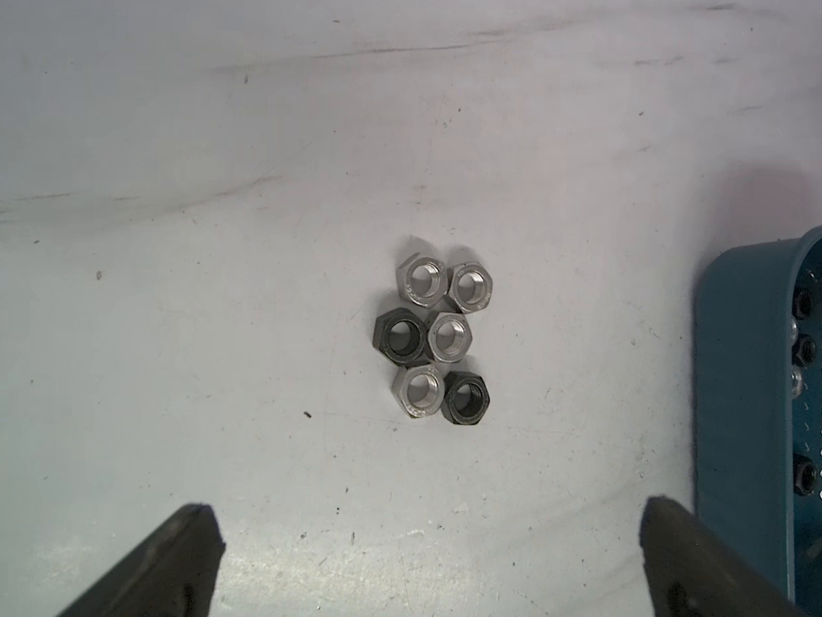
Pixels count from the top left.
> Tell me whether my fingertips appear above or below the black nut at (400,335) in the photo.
below
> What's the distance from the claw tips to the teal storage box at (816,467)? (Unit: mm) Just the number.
397
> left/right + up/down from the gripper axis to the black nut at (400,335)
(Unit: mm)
5 left / 44 down
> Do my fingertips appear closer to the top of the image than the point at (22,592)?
yes
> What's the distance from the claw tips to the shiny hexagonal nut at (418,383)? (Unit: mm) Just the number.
133
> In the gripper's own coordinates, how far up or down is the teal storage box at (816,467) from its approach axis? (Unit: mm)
191 down
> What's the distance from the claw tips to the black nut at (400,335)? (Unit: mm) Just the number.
131
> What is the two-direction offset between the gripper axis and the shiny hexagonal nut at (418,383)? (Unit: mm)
4 right / 66 down
